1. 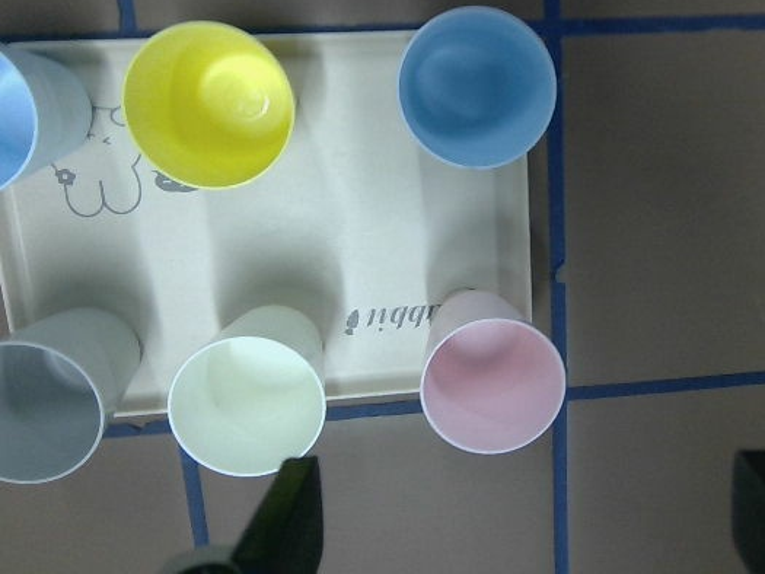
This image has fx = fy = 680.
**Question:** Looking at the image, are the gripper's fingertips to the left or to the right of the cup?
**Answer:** right

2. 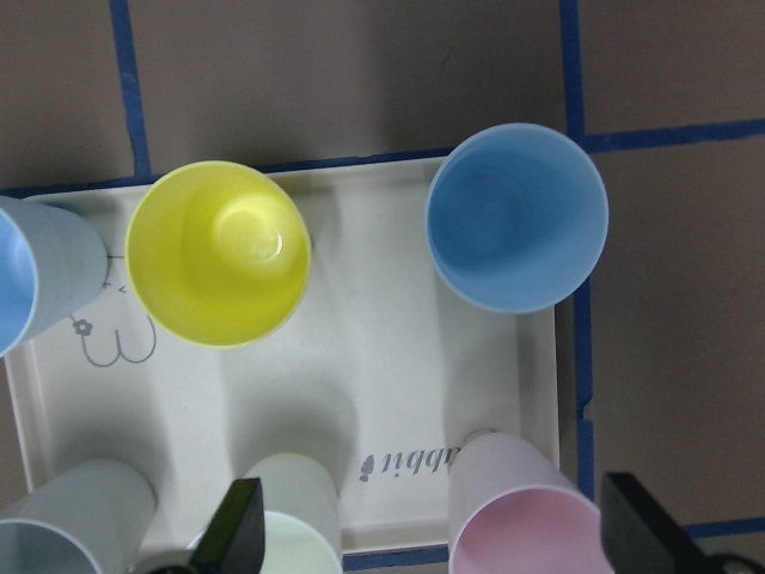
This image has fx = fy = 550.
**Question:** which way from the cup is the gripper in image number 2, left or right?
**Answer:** left

